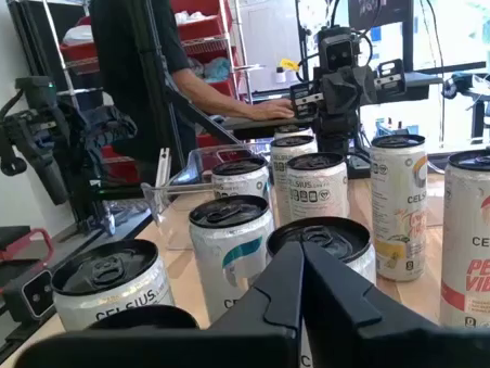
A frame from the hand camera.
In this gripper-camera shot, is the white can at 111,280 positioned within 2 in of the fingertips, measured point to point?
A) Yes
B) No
B)
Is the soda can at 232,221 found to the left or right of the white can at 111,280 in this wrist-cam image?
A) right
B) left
A)
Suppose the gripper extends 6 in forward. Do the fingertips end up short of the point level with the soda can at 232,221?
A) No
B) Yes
A)
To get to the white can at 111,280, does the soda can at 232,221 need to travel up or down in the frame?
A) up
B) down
B)
